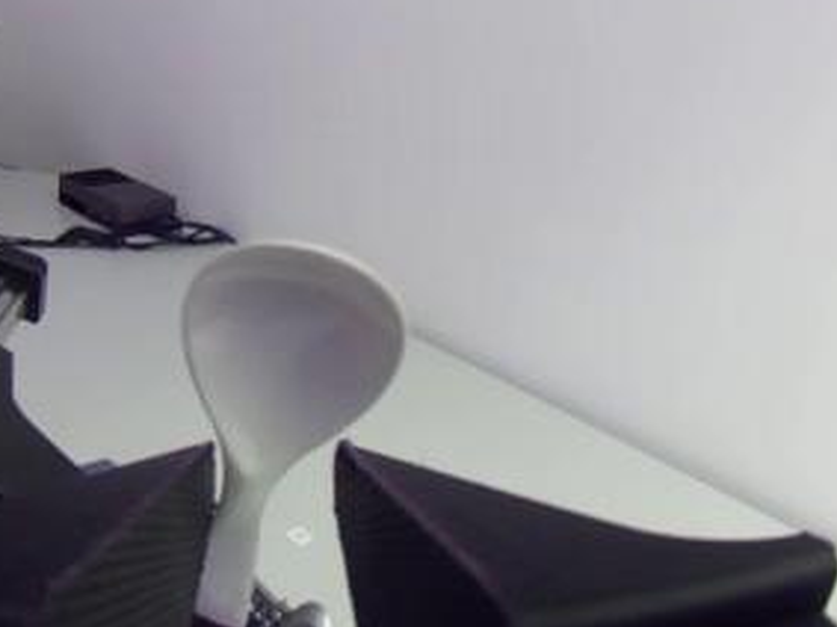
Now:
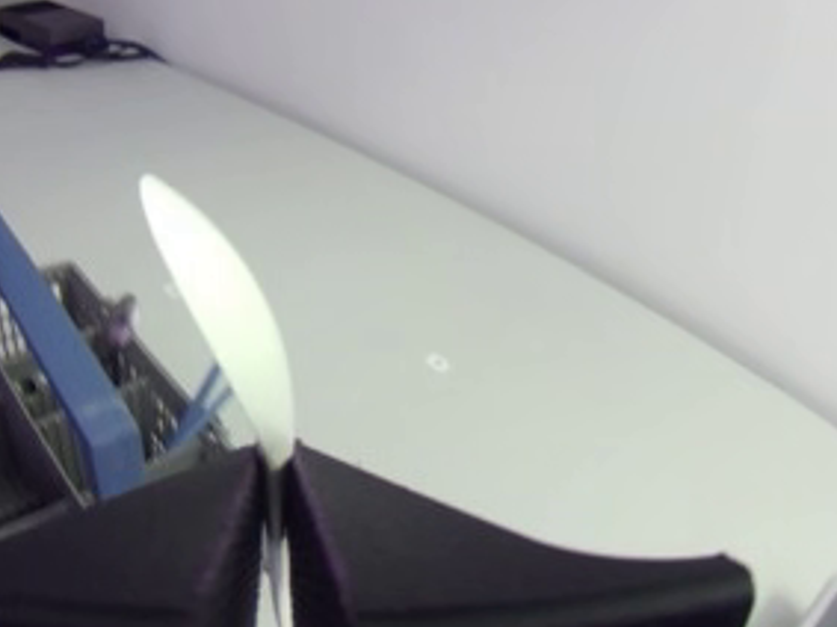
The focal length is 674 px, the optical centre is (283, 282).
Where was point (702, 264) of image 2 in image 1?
[816, 461]
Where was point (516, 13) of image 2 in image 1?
[635, 214]
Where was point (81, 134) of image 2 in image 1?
[166, 333]
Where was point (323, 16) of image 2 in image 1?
[424, 210]
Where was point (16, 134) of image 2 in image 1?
[94, 329]
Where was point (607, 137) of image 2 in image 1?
[727, 341]
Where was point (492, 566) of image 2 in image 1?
on the gripper
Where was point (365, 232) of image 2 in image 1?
[485, 454]
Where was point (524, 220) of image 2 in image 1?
[637, 427]
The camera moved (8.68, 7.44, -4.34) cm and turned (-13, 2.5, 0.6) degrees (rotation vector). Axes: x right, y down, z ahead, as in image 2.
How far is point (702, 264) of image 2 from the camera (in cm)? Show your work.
Same point in image 1: (816, 461)
Lens distortion: too large to triangulate
Depth ≈ 60.8 cm
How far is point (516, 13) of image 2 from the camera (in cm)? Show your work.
Same point in image 1: (635, 214)
Lens distortion: too large to triangulate
Depth ≈ 65.9 cm
